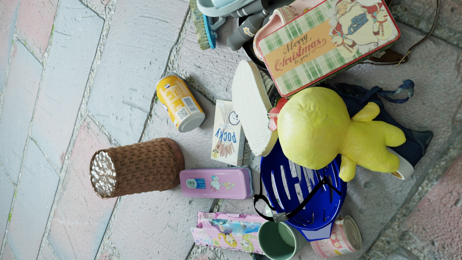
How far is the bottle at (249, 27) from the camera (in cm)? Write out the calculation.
Edges: (229, 47), (267, 11)
Physical size across the line of sight ≈ 11.1 cm
Size in pixels = √((267 − 229)² + (47 − 11)²) = 52 px
Focal length ≈ 330 px
Distance = focal length × physical size ÷ size in pixels = 330 × 11.1 ÷ 52 = 70.4 cm
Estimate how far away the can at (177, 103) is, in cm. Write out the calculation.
Edges: (162, 77), (195, 128)
Physical size across the line of sight ≈ 15.6 cm
Size in pixels = √((195 − 162)² + (128 − 77)²) = 61 px
Distance = focal length × physical size ÷ size in pixels = 330 × 15.6 ÷ 61 = 84.4 cm
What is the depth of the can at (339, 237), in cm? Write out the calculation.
Edges: (313, 249), (359, 228)
Physical size across the line of sight ≈ 9.6 cm
Size in pixels = √((359 − 313)² + (249 − 228)²) = 51 px
Distance = focal length × physical size ÷ size in pixels = 330 × 9.6 ÷ 51 = 62.1 cm
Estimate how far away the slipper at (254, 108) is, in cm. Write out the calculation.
Edges: (250, 61), (257, 156)
Physical size across the line of sight ≈ 19.1 cm
Size in pixels = √((257 − 250)² + (156 − 61)²) = 95 px
Distance = focal length × physical size ÷ size in pixels = 330 × 19.1 ÷ 95 = 66.3 cm
